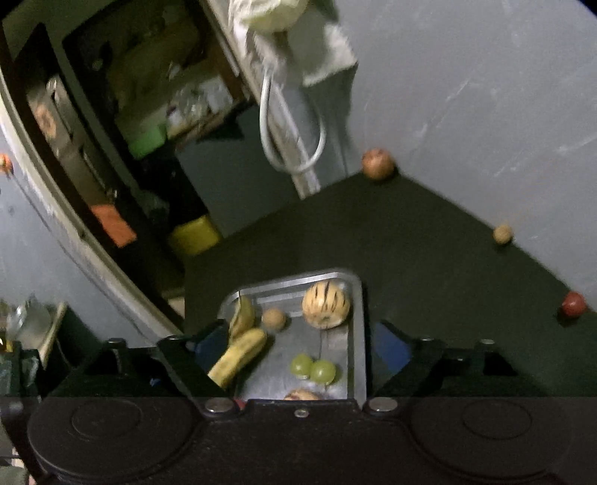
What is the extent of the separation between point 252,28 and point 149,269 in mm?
1542

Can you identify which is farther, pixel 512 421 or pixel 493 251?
pixel 493 251

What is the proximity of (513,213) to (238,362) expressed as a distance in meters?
0.390

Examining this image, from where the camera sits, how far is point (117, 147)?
149.0 cm

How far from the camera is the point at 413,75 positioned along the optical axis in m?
0.320

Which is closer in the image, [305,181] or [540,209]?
[540,209]

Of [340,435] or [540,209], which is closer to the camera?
[340,435]

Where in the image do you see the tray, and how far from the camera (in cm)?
(358, 336), 28.6 cm

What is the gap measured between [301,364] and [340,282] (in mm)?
125

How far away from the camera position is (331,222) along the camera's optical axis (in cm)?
48.1

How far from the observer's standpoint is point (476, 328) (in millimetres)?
250

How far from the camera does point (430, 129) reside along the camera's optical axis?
0.364 meters

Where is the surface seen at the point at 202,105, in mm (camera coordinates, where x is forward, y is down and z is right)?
(1651, -1060, -700)

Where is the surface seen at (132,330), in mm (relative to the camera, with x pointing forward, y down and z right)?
(891, 279, -645)

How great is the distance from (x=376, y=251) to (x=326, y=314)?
14.2 centimetres

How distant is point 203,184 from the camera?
3.610 ft

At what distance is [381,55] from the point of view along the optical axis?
0.351 meters

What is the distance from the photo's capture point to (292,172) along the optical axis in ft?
2.269
